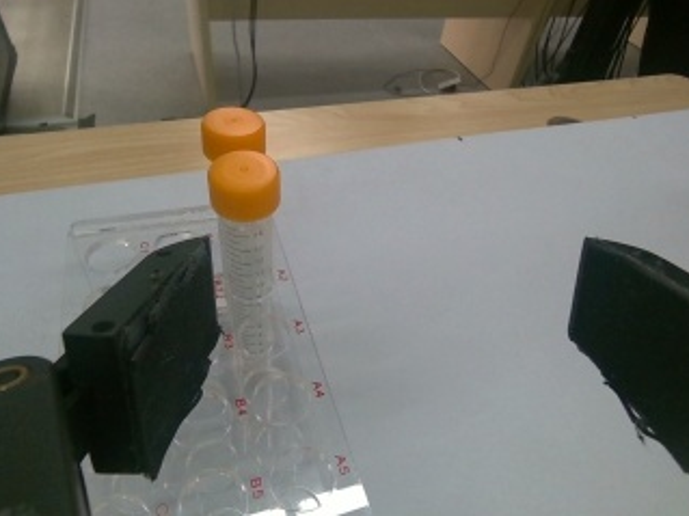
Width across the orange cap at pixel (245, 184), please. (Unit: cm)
2.0 centimetres
